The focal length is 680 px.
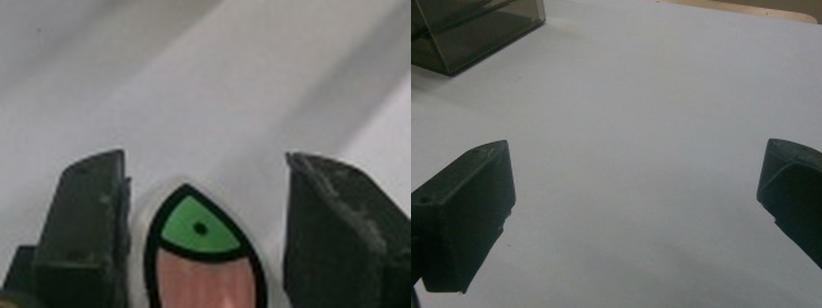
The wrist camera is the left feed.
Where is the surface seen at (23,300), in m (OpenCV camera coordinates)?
(-0.019, 0.015, 0.067)

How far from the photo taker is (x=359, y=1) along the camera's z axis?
15.2cm

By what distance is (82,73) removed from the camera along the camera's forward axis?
0.13 metres

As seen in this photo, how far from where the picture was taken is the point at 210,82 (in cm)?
13.4

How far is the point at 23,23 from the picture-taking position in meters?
0.14

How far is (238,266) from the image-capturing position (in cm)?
9.5

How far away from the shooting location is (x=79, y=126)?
12.5 cm

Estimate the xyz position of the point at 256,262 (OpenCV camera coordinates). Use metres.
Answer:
(0.007, 0.016, 0.096)

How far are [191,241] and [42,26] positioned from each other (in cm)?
6.5

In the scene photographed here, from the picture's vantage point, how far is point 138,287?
0.294 ft

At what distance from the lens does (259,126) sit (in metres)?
0.13

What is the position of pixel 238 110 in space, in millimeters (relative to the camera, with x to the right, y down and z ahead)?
(6, -8, 131)

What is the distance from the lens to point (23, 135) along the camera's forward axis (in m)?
0.12
